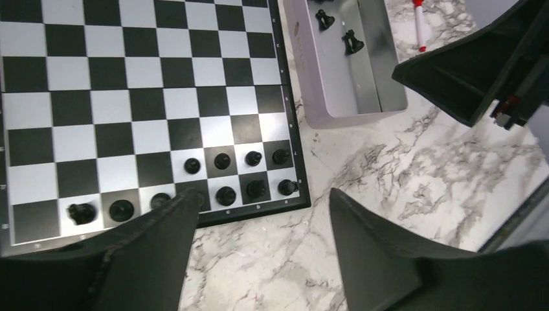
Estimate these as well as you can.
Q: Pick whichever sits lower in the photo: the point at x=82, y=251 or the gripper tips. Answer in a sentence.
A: In the photo, the point at x=82, y=251 appears lower than the gripper tips.
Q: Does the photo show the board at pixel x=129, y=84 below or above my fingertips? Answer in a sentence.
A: In the photo, the board at pixel x=129, y=84 is above the fingertips.
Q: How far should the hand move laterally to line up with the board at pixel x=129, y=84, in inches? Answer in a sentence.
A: The side offset from the fingertips to the board at pixel x=129, y=84 works out to 5.3 in left.
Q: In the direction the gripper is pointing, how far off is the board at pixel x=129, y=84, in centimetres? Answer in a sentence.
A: The fingertips would come level with the board at pixel x=129, y=84 after a forward move of 14.7 cm.
